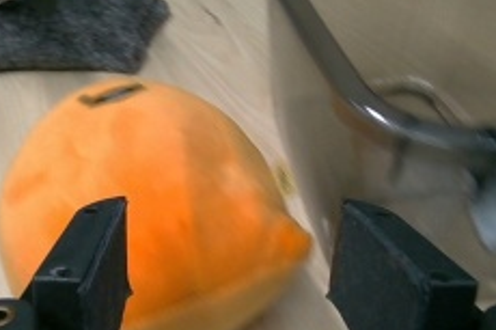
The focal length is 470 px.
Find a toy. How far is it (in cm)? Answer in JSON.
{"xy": [160, 188], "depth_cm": 17.0}
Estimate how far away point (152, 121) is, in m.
0.189
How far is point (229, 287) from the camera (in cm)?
17.1
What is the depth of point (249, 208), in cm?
18.3
